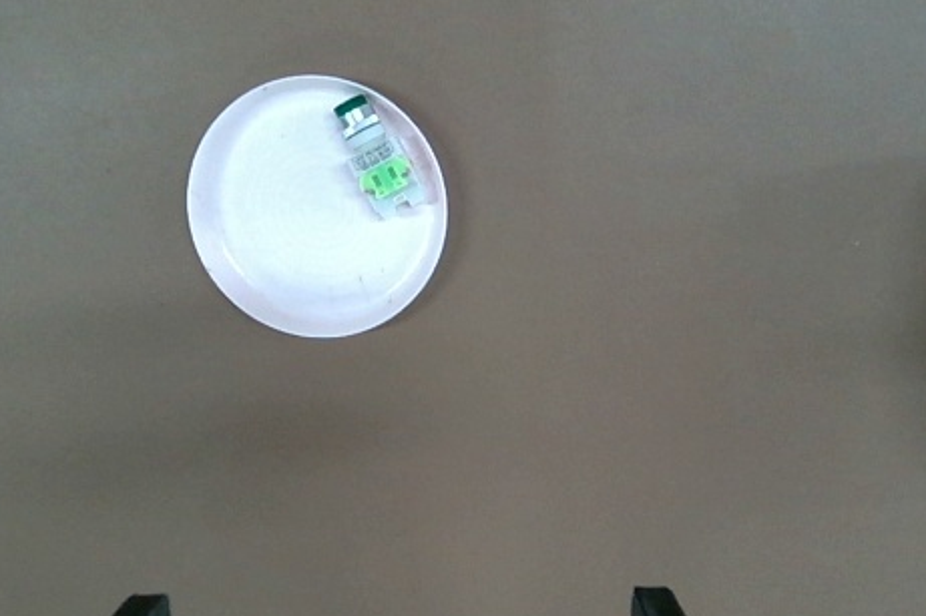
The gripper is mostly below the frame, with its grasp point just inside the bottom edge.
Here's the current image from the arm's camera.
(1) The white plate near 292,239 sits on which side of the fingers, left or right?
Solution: That's left.
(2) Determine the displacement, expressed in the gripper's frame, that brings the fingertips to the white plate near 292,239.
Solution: Move 11.0cm left, 8.0cm up and 41.4cm forward.
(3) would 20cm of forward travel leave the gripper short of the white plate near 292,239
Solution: yes
